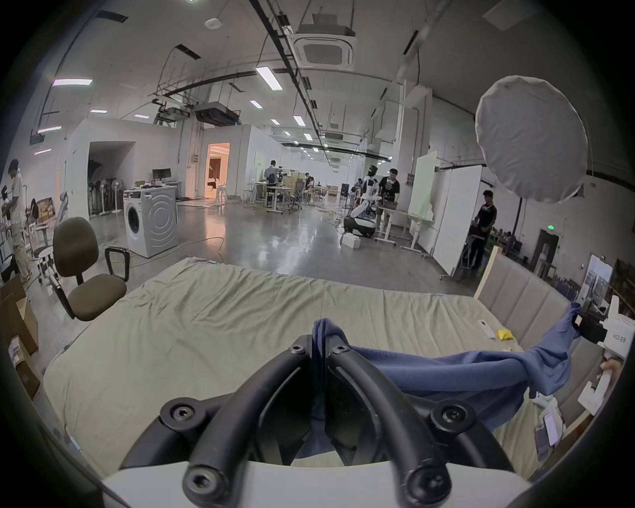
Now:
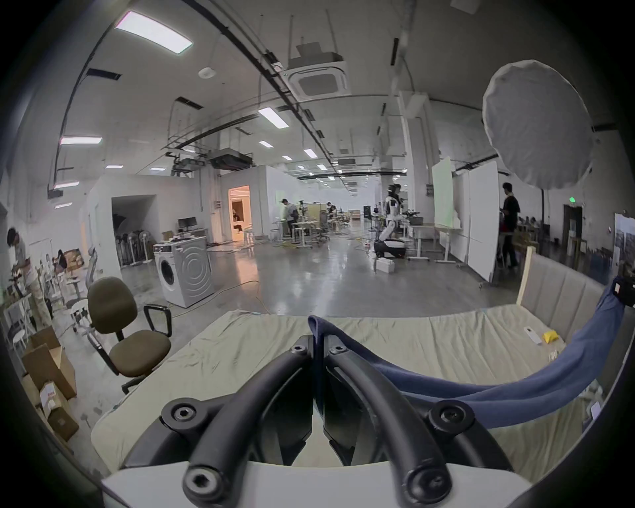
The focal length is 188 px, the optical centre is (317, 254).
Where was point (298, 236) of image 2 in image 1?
[271, 200]
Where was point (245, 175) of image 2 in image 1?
[228, 132]
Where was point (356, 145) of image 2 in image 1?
[348, 122]
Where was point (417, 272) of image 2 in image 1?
[381, 253]
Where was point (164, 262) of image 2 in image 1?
[131, 209]
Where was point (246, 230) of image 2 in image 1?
[220, 187]
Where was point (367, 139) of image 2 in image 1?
[360, 118]
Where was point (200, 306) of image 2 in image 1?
[162, 257]
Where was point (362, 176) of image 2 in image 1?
[347, 154]
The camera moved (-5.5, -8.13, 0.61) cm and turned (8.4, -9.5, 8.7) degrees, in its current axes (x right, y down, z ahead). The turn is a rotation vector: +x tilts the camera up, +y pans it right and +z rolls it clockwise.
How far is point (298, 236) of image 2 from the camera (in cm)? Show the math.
Match in image 1: (271, 200)
Lens distortion: small
Without the rotation = (271, 200) rotated by (-8.4, 9.5, -8.7) degrees = (299, 235)
Disparity in x = 299 − 298 = 1 px, too small to triangulate
Estimated depth ≈ 617.5 cm
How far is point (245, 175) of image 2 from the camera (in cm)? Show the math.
Match in image 1: (228, 132)
Lens distortion: too large to triangulate
Estimated depth ≈ 665.2 cm
